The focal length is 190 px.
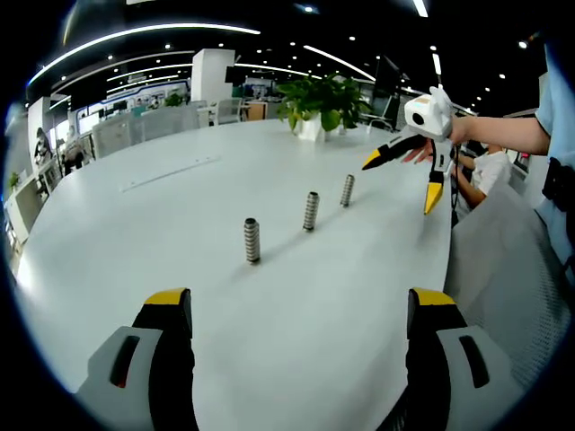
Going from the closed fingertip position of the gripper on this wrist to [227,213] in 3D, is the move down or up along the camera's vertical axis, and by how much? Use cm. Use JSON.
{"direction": "up", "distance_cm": 5.3}

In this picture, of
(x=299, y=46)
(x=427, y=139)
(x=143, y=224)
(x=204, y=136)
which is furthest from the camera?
(x=299, y=46)

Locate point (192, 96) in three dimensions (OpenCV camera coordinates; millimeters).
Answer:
(-3066, -3391, 4339)

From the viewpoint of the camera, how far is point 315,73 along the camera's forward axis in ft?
17.62

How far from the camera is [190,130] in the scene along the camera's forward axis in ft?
2.97

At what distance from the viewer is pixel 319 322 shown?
0.16 metres

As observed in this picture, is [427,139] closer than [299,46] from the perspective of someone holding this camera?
Yes

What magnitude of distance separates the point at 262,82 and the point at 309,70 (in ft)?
5.51

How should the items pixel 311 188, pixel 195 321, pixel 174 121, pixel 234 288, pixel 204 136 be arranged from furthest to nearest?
pixel 174 121 → pixel 204 136 → pixel 311 188 → pixel 234 288 → pixel 195 321

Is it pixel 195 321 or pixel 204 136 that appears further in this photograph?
pixel 204 136

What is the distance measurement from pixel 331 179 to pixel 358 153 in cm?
31.4

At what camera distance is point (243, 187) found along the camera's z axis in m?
0.36

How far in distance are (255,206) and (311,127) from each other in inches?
20.85

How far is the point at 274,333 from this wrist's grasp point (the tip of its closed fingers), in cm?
6.4

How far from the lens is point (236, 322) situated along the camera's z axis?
0.15 meters

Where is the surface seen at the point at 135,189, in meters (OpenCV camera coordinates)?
(-0.375, -0.046, 0.327)

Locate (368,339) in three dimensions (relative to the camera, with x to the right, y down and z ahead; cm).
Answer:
(7.0, 12.4, 13.9)

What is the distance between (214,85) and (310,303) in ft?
19.57

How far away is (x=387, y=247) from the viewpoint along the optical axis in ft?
0.83

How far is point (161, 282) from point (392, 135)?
170.0cm

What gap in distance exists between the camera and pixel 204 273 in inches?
7.50

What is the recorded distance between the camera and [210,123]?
2.77 metres

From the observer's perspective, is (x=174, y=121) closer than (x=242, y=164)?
No

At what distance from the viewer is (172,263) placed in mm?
192

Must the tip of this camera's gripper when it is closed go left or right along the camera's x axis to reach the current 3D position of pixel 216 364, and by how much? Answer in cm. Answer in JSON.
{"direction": "left", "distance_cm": 7.0}

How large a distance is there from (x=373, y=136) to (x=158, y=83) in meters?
6.46

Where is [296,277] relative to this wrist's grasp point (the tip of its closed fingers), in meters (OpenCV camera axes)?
(-0.001, 0.016, 0.087)
